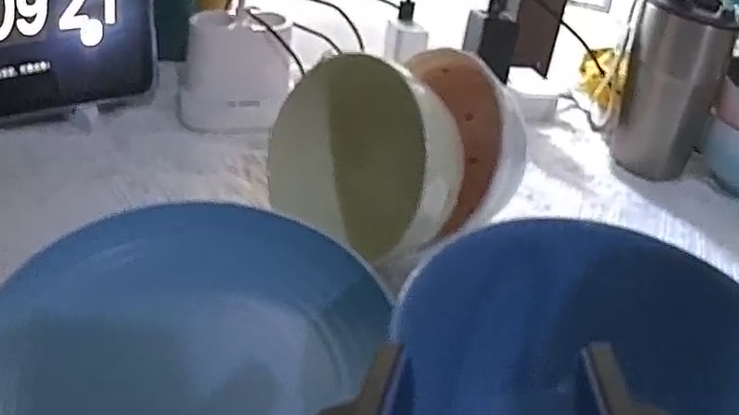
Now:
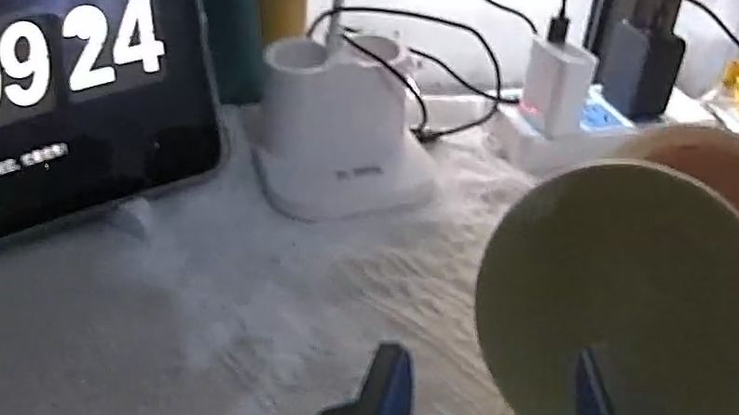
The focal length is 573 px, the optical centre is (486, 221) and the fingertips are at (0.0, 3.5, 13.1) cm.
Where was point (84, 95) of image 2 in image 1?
[67, 33]
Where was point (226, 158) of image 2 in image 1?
[156, 88]
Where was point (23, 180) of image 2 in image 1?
[18, 83]
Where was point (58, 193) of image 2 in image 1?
[39, 95]
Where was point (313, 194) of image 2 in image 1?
[209, 114]
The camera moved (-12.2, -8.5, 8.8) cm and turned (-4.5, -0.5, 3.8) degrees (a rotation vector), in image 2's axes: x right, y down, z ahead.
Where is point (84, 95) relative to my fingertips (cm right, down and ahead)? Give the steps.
Same point in image 1: (67, 33)
Lens distortion: too large to triangulate
Depth: about 23.9 cm
Right of the camera: about -21.0 cm
Down from the camera: about -6.6 cm
From the fingertips = (right, down, depth) - fingertips = (-21.0, -6.6, 23.9) - (0.0, 3.5, 13.1) = (-21.0, -10.1, 10.8) cm
Between the fingers? no
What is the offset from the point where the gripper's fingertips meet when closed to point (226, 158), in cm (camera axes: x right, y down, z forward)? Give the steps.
Same point in image 1: (156, 88)
Lens distortion: too large to triangulate
Depth: about 29.9 cm
Right of the camera: about -14.7 cm
Down from the camera: about -3.6 cm
From the fingertips = (right, down, depth) - fingertips = (-14.7, -3.6, 29.9) - (0.0, 3.5, 13.1) = (-14.7, -7.1, 16.8) cm
Between the fingers? no
